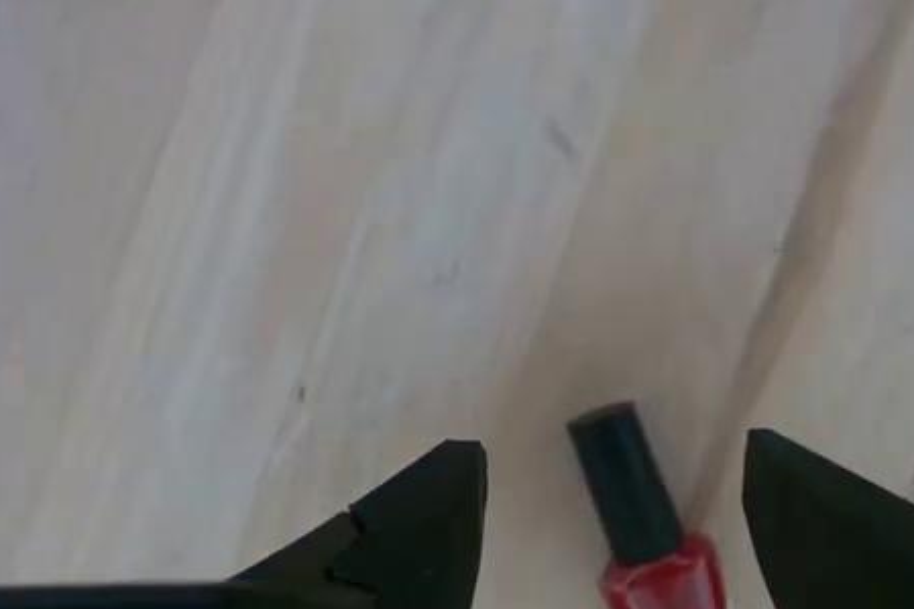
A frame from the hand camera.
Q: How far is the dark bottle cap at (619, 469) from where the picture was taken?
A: It's about 14cm away.
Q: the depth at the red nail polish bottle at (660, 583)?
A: About 14cm.
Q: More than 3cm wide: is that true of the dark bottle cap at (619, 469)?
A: no
